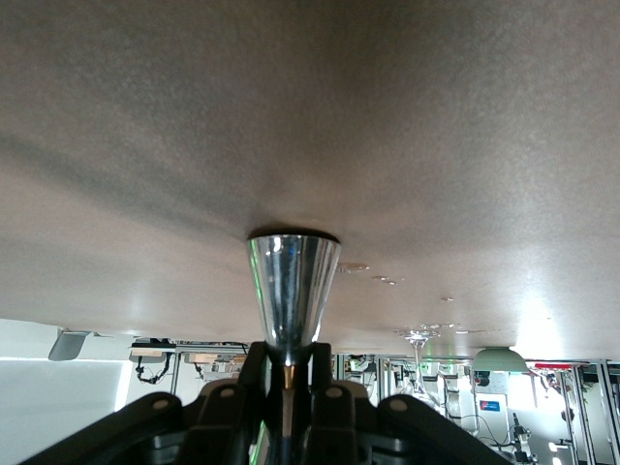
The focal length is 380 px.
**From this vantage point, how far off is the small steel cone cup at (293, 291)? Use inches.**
That's 5.6 in.

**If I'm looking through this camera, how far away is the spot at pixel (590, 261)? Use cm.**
The depth is 17.1 cm.

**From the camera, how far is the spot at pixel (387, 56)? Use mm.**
62 mm.

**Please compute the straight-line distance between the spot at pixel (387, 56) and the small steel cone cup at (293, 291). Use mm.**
Approximately 98 mm.

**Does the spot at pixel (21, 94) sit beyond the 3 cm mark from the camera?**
Yes

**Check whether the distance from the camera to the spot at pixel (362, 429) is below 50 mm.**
No

